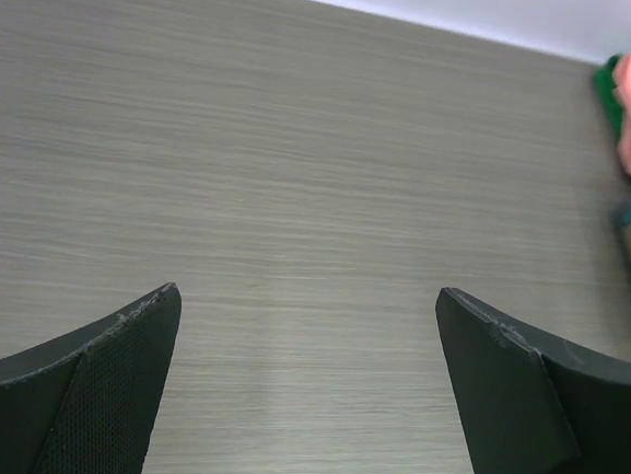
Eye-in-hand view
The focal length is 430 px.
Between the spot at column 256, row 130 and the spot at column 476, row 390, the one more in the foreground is the spot at column 476, row 390.
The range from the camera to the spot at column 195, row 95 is 0.543 m.
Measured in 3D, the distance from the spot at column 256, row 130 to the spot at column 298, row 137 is 0.053 m.
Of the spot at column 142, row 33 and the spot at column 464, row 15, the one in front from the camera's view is the spot at column 142, row 33.
